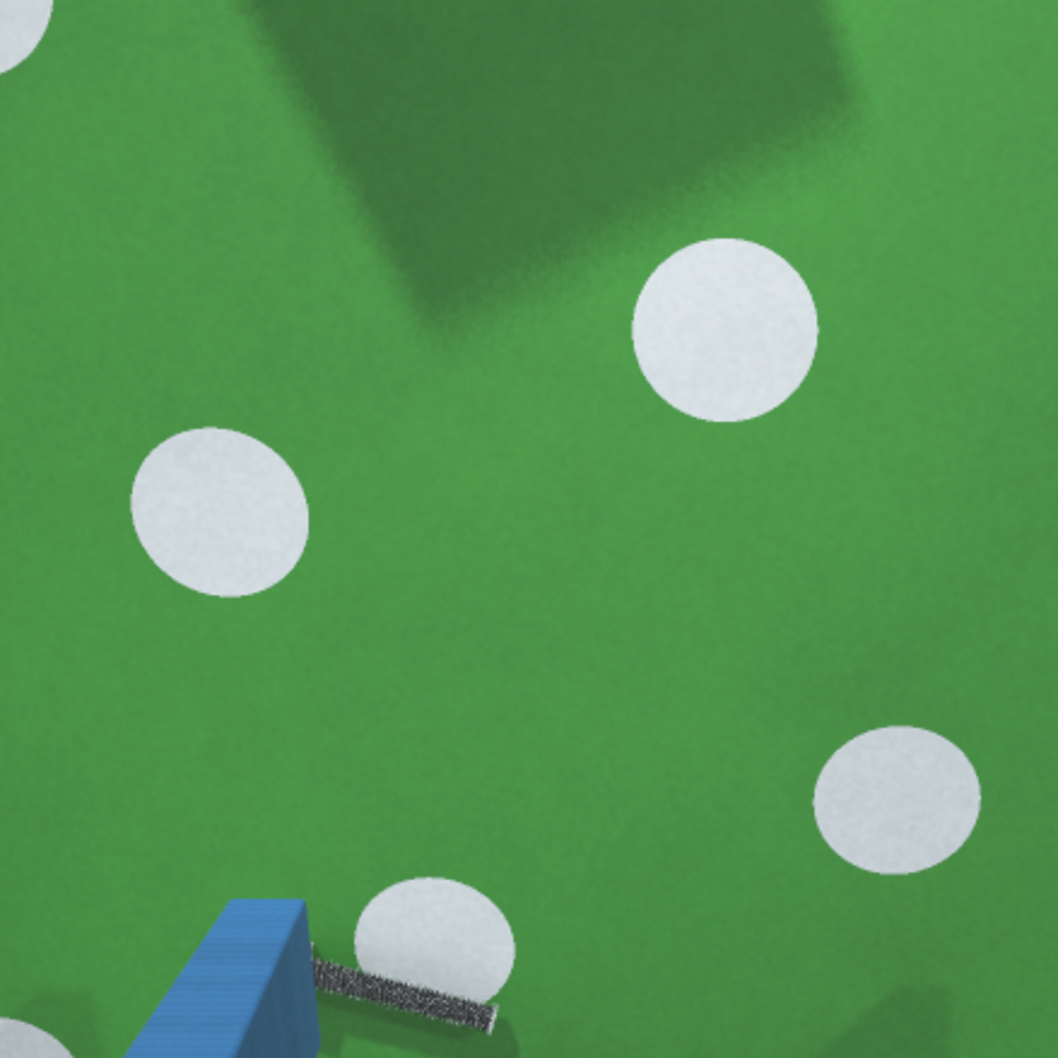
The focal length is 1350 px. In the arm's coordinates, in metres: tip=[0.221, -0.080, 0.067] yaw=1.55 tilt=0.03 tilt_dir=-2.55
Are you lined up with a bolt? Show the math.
Bolt: at (401, 996)
Where the gripper would land: (811, 772)
Gap right in the image ≈ -0.039 m
Gap up in the image ≈ -0.023 m
Image right, in the arm's axes = (cos(yaw), sin(yaw)) = (cos(1.55), sin(1.55)) = (0.021, 1.000)
Image up, in the arm's axes = (-sin(yaw), cos(yaw)) = (-1.000, 0.021)
Move = gap right × image right + gap up × image up = -0.039 × (0.021, 1.000) + (-0.023) × (-1.000, 0.021) = (0.022, -0.039) m
Goal = tip + move = (0.221, -0.080) + (0.022, -0.039) = (0.243, -0.119) m
Length of the move = √(0.022² + (-0.039)²) = 0.045 m
Lined up (within 0.02 m)? 0.045 ≥ 0.02, so no
